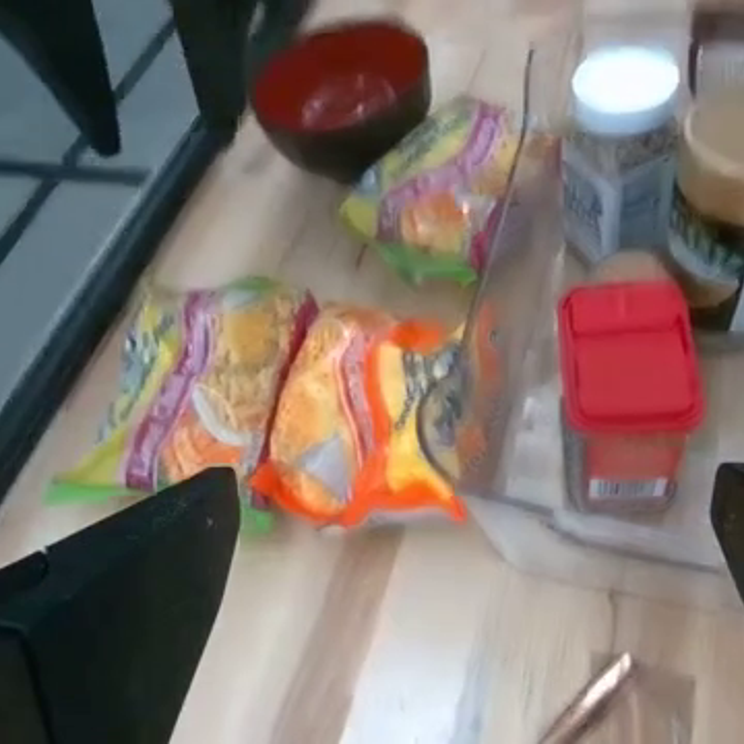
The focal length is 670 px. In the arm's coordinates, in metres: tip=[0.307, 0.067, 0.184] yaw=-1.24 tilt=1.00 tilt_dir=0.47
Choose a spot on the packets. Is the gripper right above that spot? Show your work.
Packets: at (277, 393)
Spot straight below the gripper: (557, 711)
Offset right in the image ≈ -0.119 m
Offset up in the image ≈ 0.142 m
Image right, in the arm's axes = (cos(yaw), sin(yaw)) = (cos(-1.24), sin(-1.24)) = (0.325, -0.946)
Image up, in the arm's axes = (-sin(yaw), cos(yaw)) = (0.946, 0.325)
Move = offset right × image right + offset up × image up = -0.119 × (0.325, -0.946) + 0.142 × (0.946, 0.325) = (0.096, 0.159) m
New position = tip + move = (0.307, 0.067) + (0.096, 0.159) = (0.403, 0.226) m
Distance to move = √(0.096² + 0.159²) = 0.186 m
Lined up (within 0.02 m)? 0.186 ≥ 0.02, so no
